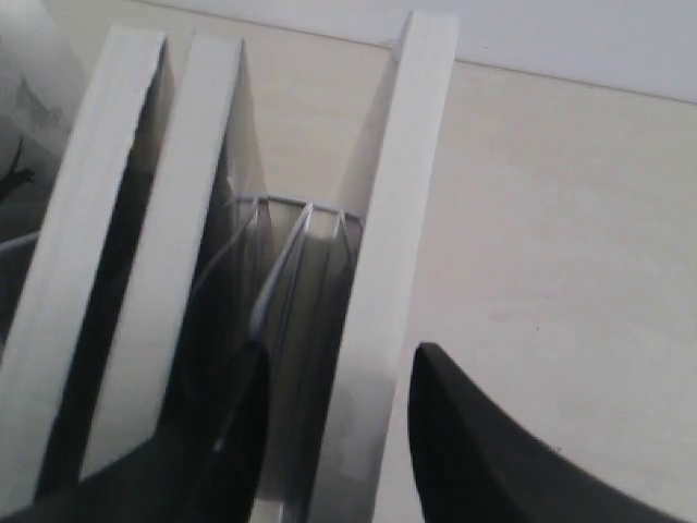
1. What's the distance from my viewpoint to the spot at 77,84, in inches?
About 7.0 inches.
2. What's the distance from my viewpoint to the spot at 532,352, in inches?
About 12.2 inches.
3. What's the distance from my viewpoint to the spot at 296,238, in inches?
About 12.3 inches.
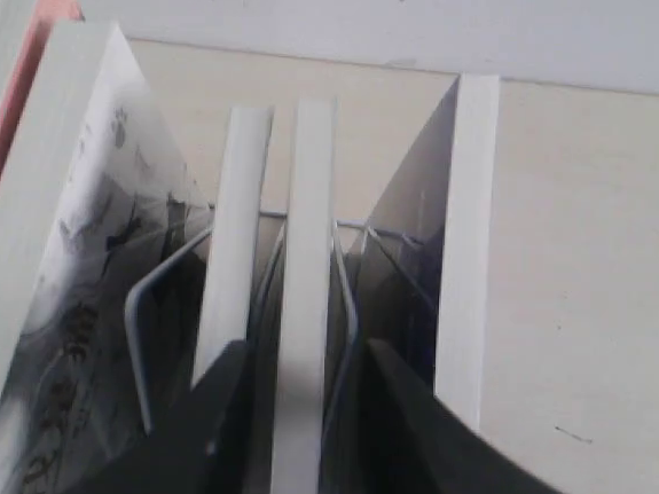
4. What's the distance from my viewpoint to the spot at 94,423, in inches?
About 7.4 inches.
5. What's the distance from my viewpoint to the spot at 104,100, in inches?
About 6.4 inches.
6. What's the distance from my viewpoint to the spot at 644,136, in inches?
About 15.6 inches.
